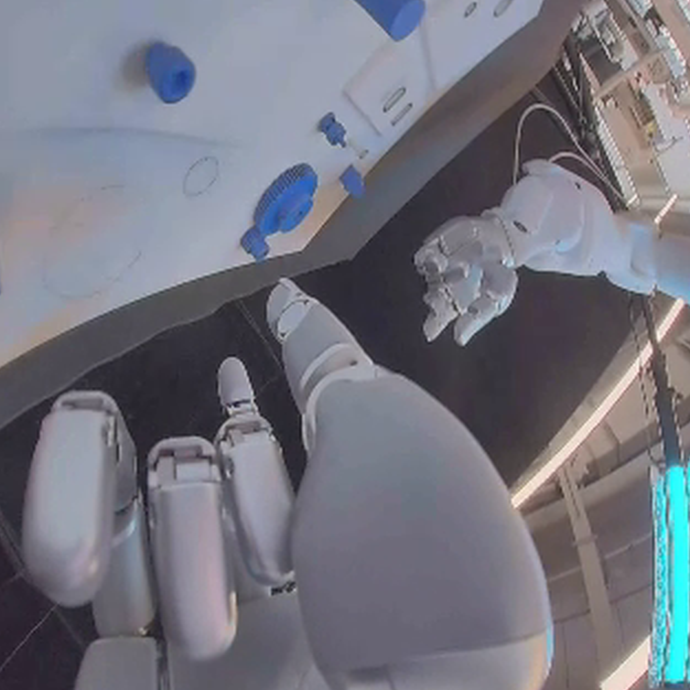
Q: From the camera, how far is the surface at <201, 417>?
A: 71.0 centimeters.
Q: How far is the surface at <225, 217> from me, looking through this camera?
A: 20.3 centimeters.
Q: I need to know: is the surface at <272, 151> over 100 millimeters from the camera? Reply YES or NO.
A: YES.
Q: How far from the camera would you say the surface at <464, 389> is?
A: 109.7 centimeters.
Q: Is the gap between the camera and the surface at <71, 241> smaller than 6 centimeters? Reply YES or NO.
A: NO.
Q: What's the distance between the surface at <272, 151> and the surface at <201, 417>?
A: 67.0 centimeters.
